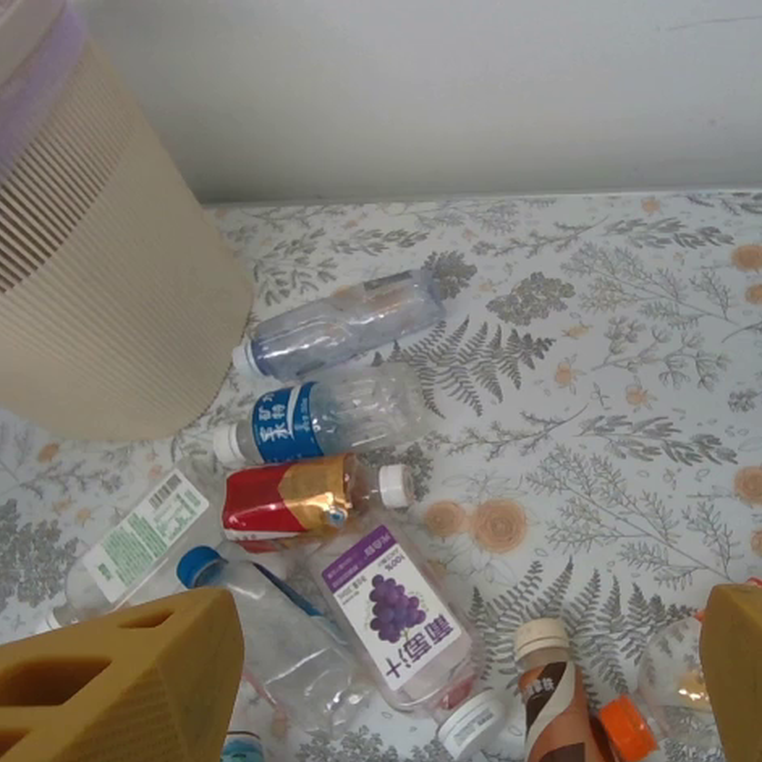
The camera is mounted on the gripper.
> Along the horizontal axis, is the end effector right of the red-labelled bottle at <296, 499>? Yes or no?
Yes
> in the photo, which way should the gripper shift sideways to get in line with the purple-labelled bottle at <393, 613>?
left
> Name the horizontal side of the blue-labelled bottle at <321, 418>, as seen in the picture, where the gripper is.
right
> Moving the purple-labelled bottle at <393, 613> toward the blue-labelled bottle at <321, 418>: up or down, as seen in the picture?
up
